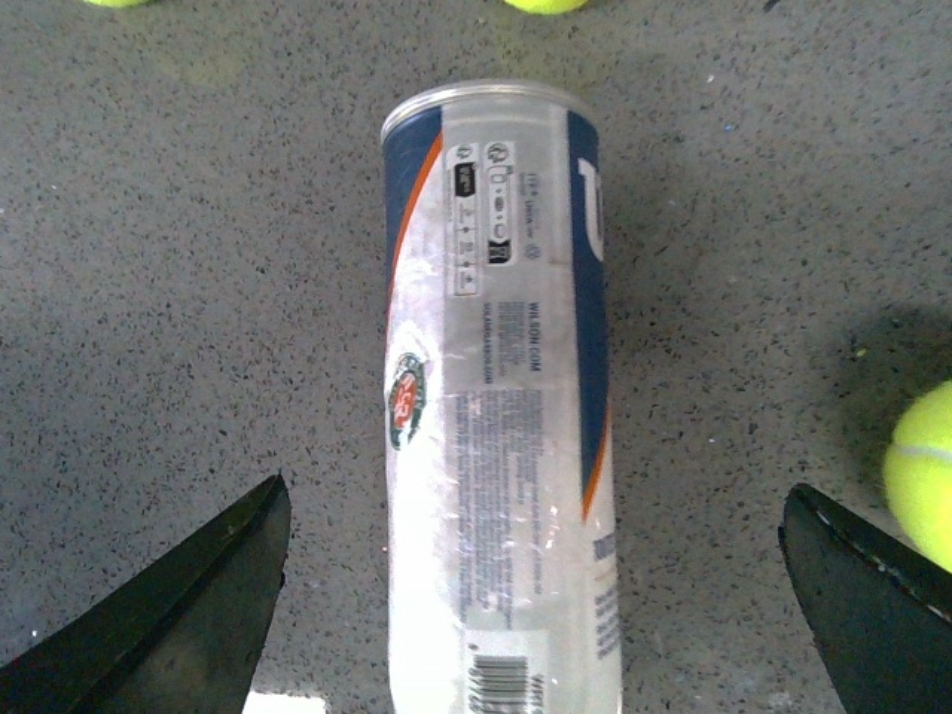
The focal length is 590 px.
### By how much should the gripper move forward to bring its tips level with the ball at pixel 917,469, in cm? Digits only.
5.9

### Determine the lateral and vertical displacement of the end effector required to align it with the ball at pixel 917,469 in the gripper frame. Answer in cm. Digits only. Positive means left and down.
[-12.2, 4.4]

